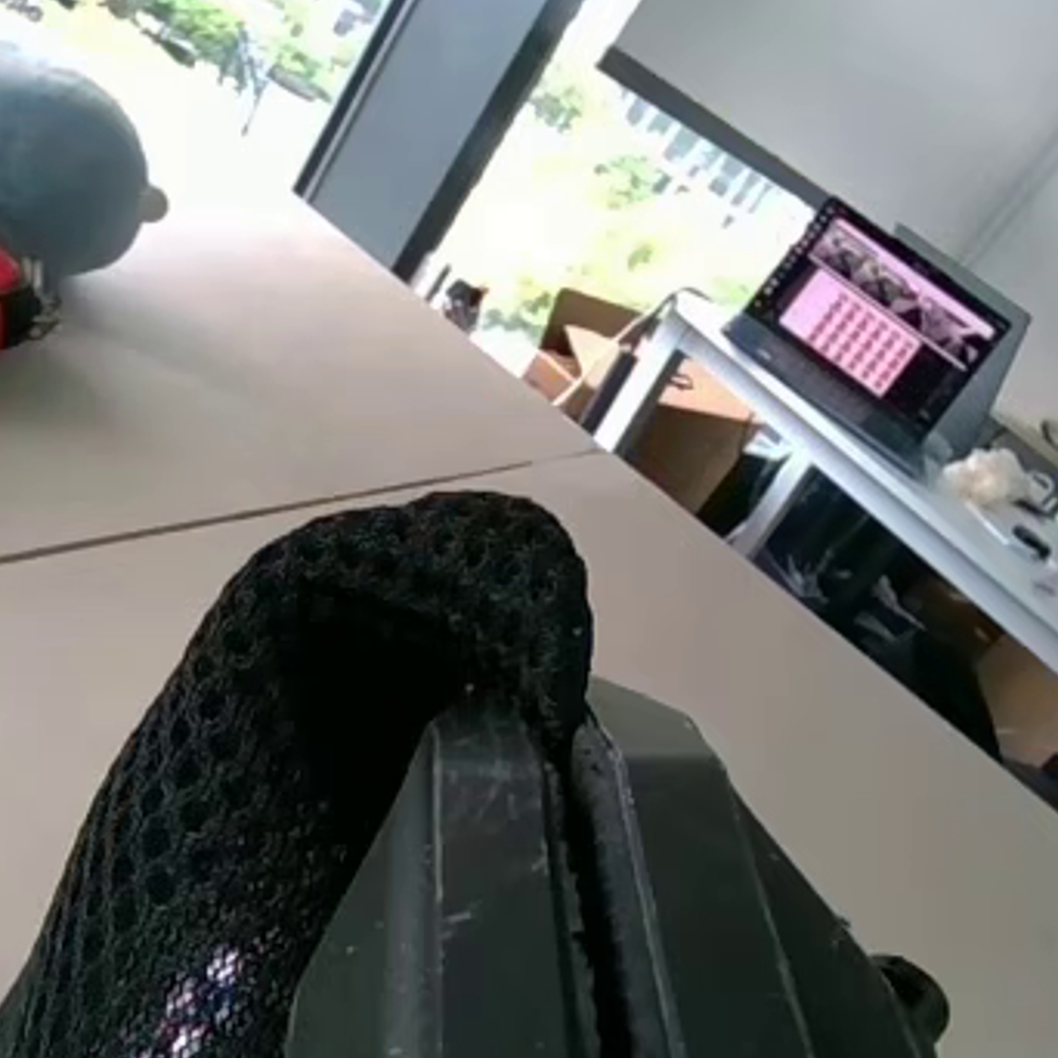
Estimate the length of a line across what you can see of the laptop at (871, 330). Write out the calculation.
True size ~ 20.0 cm
Endpoints: (781, 267), (961, 393)
Size in the image = sqrt((961 - 781)**2 + (393 - 267)**2) = 220 px
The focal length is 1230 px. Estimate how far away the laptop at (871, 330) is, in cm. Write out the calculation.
Distance = focal length * true size / size in the image = 1230 * 20.0 / 220 = 111.8 cm
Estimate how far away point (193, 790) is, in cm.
10.2
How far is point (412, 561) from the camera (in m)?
0.096
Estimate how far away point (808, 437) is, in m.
1.050
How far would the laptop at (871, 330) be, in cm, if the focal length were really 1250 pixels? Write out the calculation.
Distance = focal length * true size / size in the image = 1250 * 20.0 / 220 = 113.6 cm
